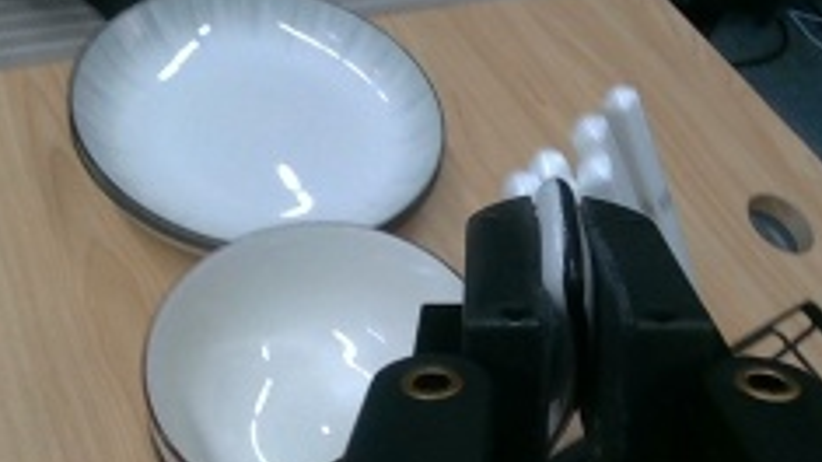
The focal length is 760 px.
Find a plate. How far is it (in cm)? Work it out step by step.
Pixel: (253, 113)
Edge pixels: (76, 134), (430, 88)
Size in pixels = √((430 − 76)² + (134 − 88)²) = 357 px
True size ≈ 17.6 cm
Distance = focal length × true size ÷ size in pixels = 760 × 17.6 ÷ 357 = 37.5 cm
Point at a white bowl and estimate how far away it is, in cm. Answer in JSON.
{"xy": [285, 316], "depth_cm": 28.5}
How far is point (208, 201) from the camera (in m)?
0.363
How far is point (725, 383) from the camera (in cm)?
7.2
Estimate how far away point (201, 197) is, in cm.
36.3
